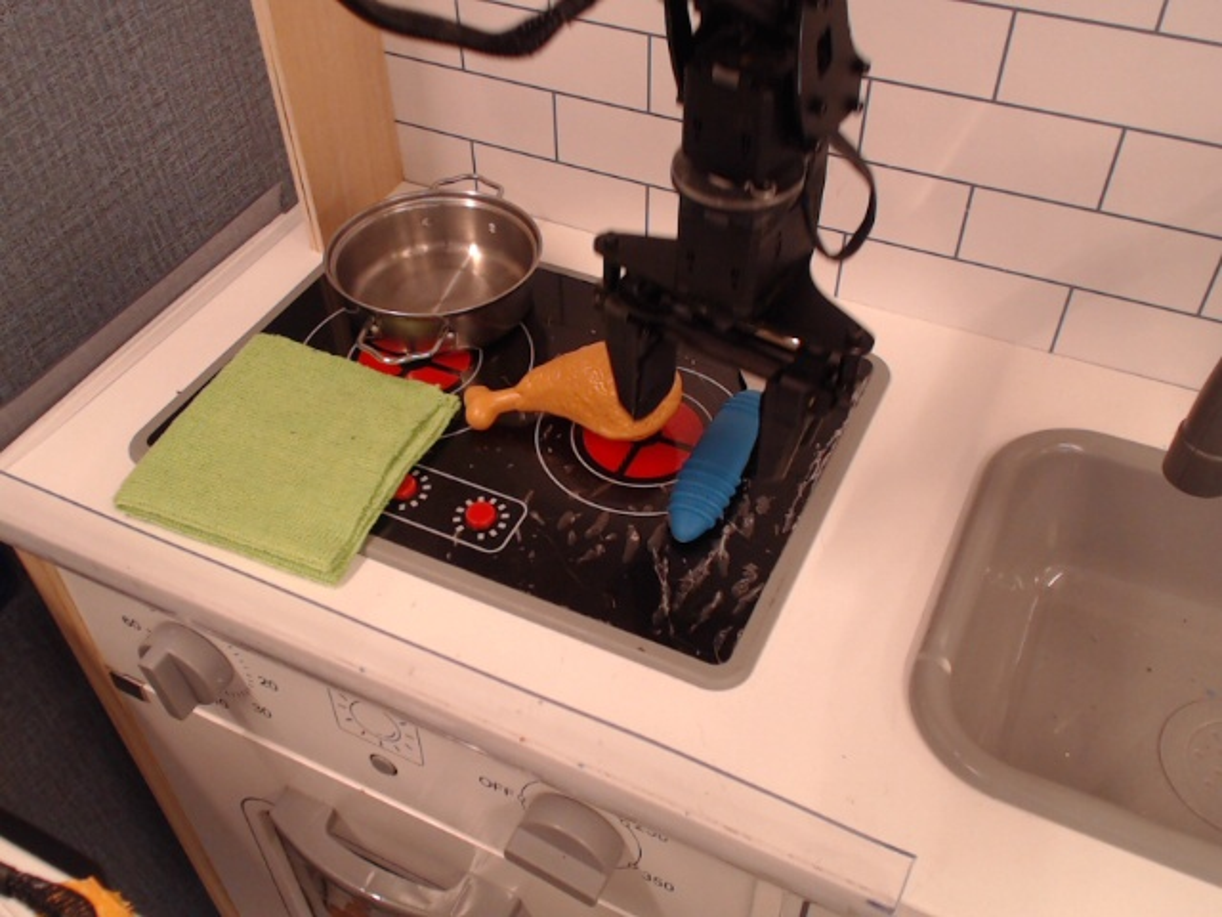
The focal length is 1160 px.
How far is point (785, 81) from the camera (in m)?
0.317
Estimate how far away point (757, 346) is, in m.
0.388
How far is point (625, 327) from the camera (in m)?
0.401
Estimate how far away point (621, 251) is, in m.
0.394
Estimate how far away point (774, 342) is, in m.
0.389
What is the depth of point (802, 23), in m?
0.296
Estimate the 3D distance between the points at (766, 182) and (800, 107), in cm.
2.5
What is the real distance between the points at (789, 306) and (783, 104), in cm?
7.3
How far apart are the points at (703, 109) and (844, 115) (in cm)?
4.5
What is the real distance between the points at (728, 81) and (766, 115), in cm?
1.4
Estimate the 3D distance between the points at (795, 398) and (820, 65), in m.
0.106
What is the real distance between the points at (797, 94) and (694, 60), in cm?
3.2
